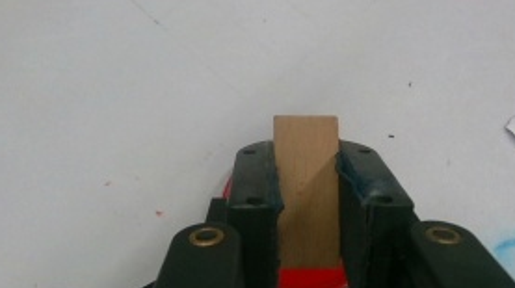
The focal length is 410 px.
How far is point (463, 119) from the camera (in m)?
0.20
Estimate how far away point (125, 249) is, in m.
0.20
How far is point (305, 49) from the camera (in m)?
0.22
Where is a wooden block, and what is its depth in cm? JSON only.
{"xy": [305, 132], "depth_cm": 10.5}
